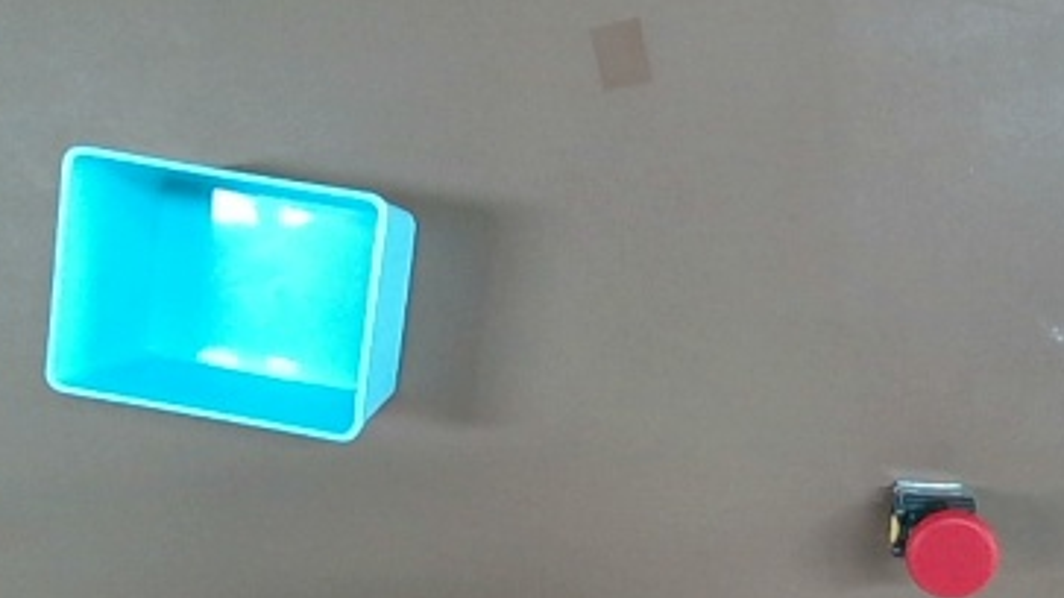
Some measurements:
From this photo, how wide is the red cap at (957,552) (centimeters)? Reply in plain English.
Edge to edge, the red cap at (957,552) spans 4.0cm.
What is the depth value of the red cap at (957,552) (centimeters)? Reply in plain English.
Judging by eye, the red cap at (957,552) is 47.8cm from the camera.
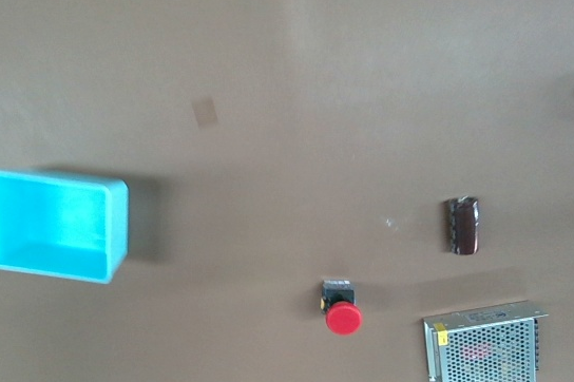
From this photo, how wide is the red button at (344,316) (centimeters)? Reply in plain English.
Edge to edge, the red button at (344,316) spans 3.8cm.
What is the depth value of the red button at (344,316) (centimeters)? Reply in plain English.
Judging by eye, the red button at (344,316) is 43.7cm from the camera.
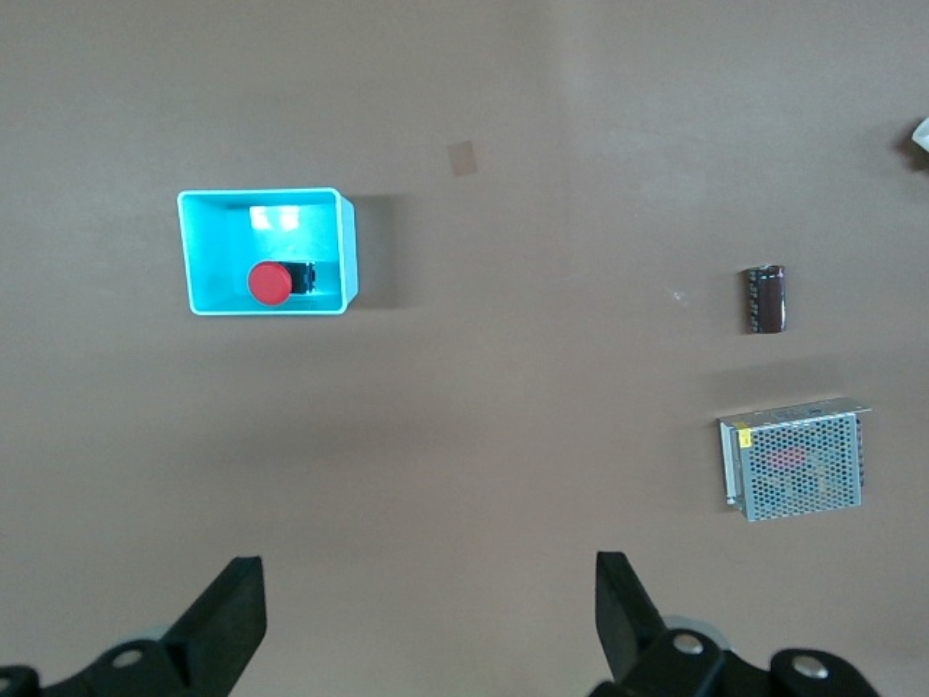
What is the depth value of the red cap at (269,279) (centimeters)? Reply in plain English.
Judging by eye, the red cap at (269,279) is 49.0cm from the camera.
